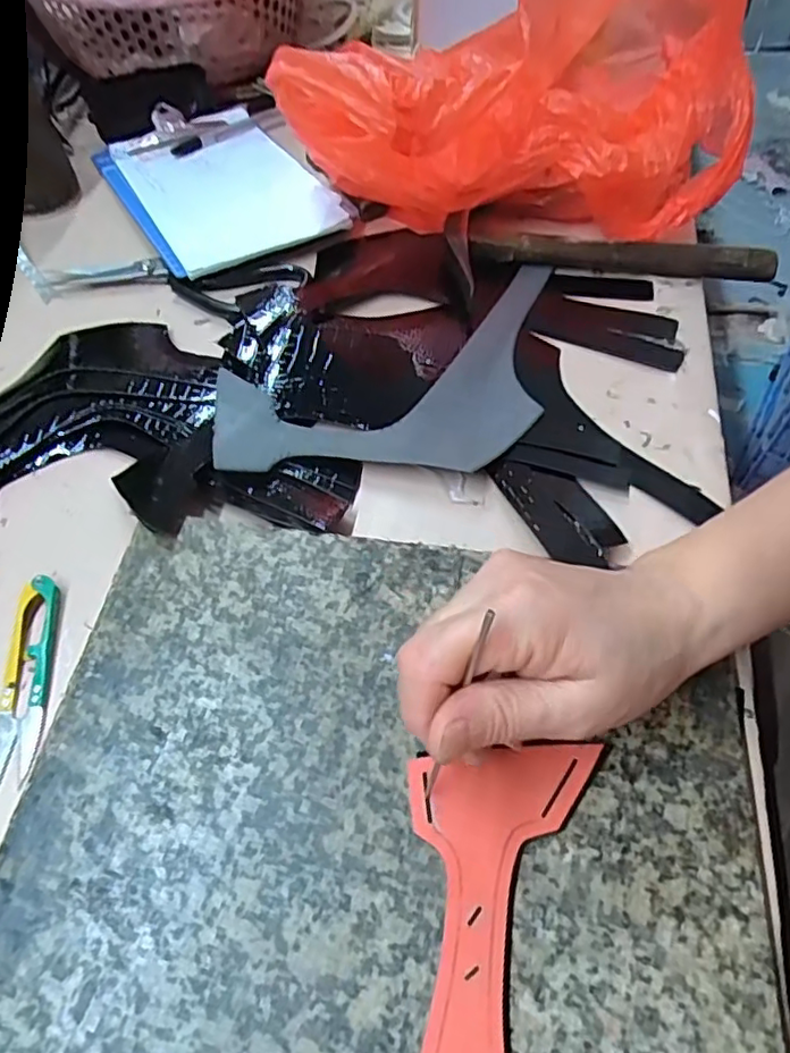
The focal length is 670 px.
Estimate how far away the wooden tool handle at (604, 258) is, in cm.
49.0
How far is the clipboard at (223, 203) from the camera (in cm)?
54.8
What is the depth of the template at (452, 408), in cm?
42.0
